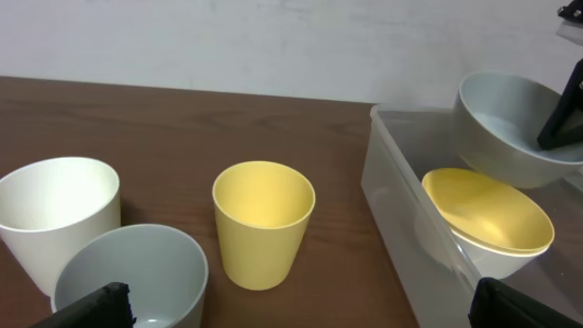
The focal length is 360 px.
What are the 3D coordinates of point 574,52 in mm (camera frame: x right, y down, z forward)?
(489, -193, 609)

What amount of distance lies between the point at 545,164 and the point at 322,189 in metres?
0.217

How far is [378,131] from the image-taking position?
0.340m

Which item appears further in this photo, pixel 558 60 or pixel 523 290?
pixel 558 60

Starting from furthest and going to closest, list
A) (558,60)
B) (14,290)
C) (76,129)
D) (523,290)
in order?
1. (558,60)
2. (76,129)
3. (523,290)
4. (14,290)

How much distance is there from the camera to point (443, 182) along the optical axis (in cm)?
37.0

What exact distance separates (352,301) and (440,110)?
8.97 inches

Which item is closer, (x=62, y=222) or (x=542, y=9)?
(x=62, y=222)

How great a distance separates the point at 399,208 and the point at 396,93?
37.3 cm

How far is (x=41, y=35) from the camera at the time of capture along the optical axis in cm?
52.7

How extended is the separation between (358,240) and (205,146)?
0.228m

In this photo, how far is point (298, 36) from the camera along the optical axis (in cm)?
55.9

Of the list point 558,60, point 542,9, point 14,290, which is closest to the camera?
point 14,290

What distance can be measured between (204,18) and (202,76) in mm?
90

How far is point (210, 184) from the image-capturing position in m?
0.394

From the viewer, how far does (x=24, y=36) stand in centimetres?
52.6

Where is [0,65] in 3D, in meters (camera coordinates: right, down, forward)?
(-0.441, -0.150, 0.542)

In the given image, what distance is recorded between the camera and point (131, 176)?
1.276 ft

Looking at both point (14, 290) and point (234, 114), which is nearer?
point (14, 290)

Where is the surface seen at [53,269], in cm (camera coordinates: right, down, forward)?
(-15.7, 7.0, 23.3)

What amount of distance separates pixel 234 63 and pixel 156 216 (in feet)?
1.034

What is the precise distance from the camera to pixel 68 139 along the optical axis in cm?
43.1

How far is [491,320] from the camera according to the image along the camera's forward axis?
0.254ft
